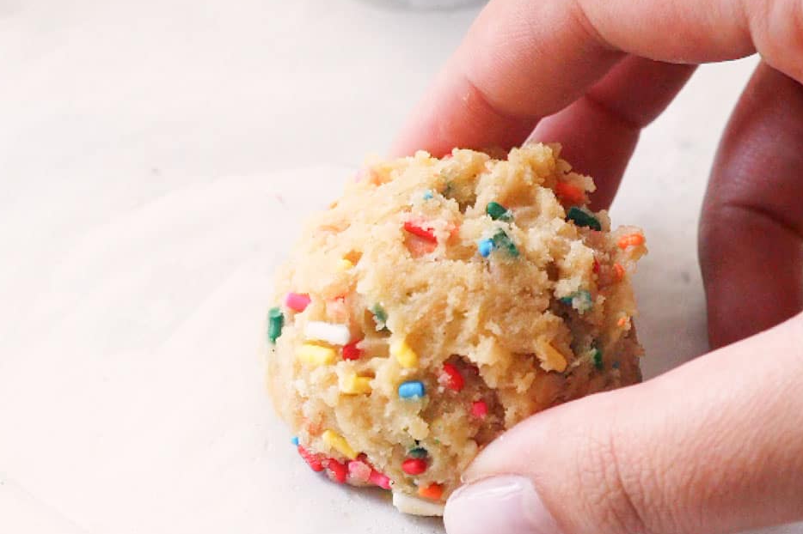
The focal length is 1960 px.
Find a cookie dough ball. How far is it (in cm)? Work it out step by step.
Position in the image: (446, 314)
Endpoints: (291, 425), (606, 214)
Apparent span = √((606 − 291)² + (425 − 214)²) = 379 px
True span ≈ 4.3 cm
Distance from the camera = focal length × true span ÷ apparent span = 1960 × 4.3 ÷ 379 = 22.2 cm
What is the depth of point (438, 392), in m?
0.221
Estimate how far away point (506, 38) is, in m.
0.228
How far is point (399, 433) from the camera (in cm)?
22.4
